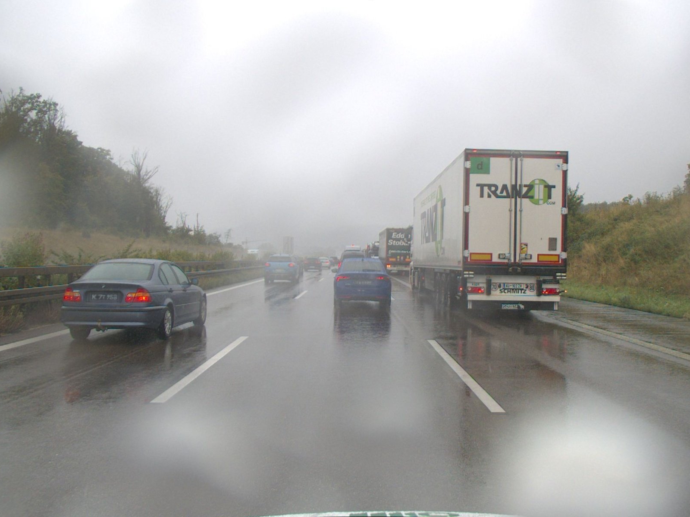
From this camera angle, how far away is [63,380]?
11.4 m

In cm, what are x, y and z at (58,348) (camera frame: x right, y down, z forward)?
(-465, 139, 1147)

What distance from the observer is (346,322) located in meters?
20.3

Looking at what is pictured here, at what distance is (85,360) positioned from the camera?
11577mm

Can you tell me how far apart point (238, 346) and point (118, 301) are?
82.3 inches

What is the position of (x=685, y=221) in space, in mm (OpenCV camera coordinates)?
(15965, -1642, 32121)

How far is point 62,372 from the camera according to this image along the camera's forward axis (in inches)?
451

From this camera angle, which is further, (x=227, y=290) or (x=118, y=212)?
(x=227, y=290)

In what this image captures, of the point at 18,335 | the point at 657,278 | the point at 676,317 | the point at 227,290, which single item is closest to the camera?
the point at 18,335

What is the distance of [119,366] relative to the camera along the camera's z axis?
11491 mm

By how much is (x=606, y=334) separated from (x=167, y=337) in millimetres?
10362

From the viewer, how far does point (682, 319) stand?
18967 mm

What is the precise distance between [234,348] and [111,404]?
219 cm

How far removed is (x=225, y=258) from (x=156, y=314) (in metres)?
27.7

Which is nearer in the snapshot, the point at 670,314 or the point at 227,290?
the point at 670,314

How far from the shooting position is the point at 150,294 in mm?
11708

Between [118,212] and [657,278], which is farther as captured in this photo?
[657,278]

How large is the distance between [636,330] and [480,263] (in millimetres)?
3946

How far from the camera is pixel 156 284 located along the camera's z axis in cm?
1177

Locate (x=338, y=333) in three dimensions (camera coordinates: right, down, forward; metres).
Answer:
(-0.19, 2.08, 20.22)

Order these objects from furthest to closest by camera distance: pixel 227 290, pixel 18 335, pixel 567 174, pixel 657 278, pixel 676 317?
1. pixel 227 290
2. pixel 657 278
3. pixel 676 317
4. pixel 567 174
5. pixel 18 335

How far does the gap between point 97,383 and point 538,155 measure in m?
11.2

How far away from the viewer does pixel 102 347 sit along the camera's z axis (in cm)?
1152
